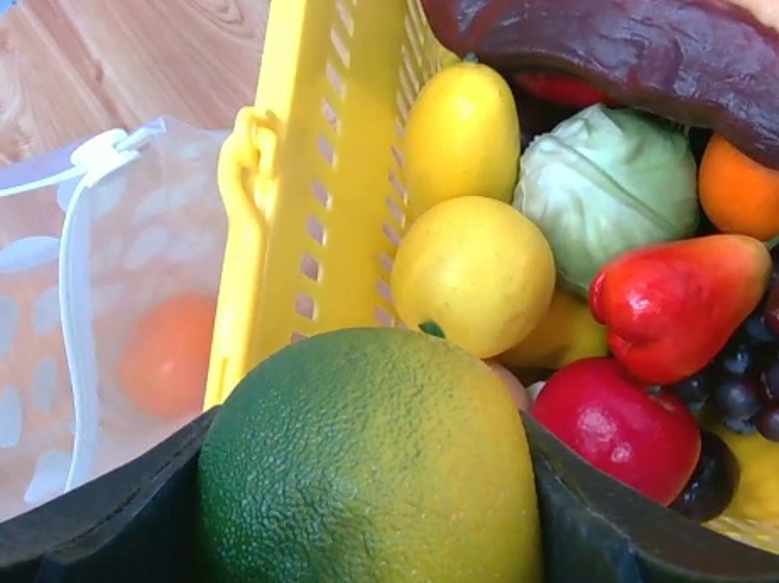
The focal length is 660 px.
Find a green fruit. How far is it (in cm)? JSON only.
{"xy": [367, 548], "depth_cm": 9.2}
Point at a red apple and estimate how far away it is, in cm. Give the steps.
Pixel: (631, 430)
Edge pixels: (549, 379), (693, 467)
Apparent size = sqrt((693 - 549)**2 + (467 - 379)**2) = 169 px
Real size ~ 7.5 cm
Distance from the camera = focal length * real size / apparent size = 660 * 7.5 / 169 = 29.3 cm
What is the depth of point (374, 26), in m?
0.309
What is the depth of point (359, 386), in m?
0.104
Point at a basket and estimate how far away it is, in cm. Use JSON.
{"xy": [311, 159], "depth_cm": 24.8}
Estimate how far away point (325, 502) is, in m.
0.094
